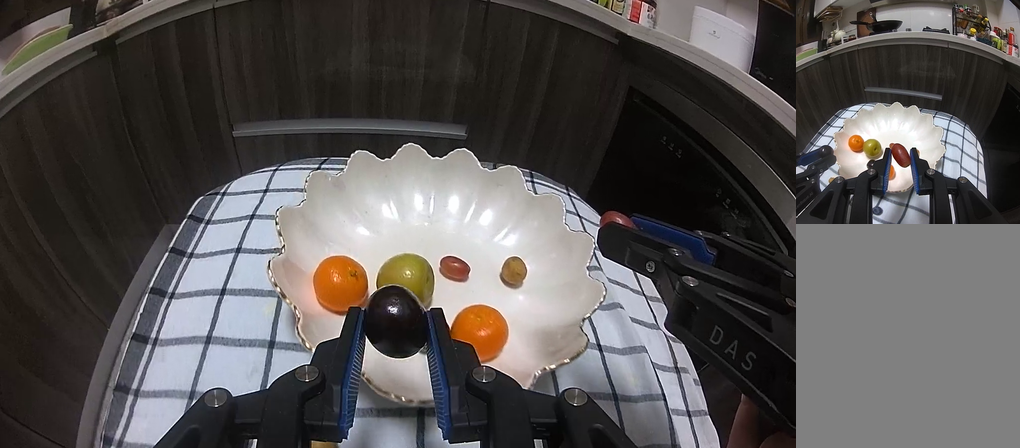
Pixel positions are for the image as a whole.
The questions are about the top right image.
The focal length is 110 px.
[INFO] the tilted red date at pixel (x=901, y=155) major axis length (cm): 3.0
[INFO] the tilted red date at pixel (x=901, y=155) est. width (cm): 1.7
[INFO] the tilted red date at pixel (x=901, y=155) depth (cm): 11.3
